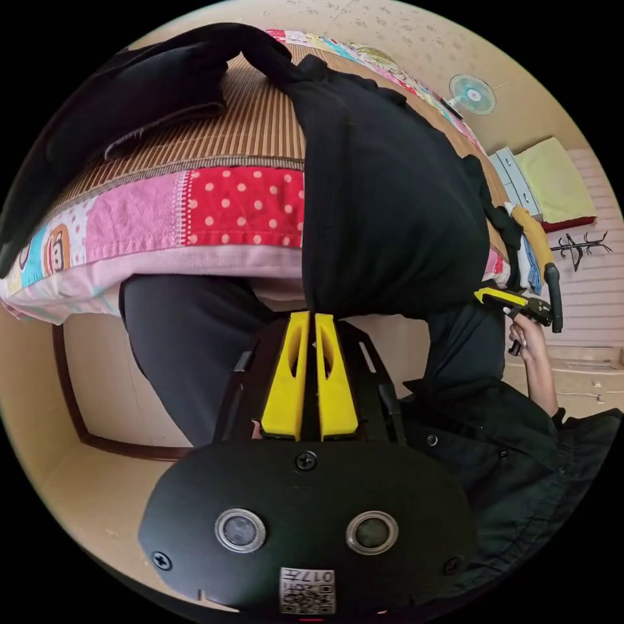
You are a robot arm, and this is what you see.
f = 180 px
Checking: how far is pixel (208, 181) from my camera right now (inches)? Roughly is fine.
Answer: 5 inches
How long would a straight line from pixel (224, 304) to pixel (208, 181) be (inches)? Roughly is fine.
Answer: 4 inches
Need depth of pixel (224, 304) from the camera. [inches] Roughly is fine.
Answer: 6 inches
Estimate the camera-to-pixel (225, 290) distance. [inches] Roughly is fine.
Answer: 6 inches
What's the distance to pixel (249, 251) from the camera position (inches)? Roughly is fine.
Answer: 6 inches
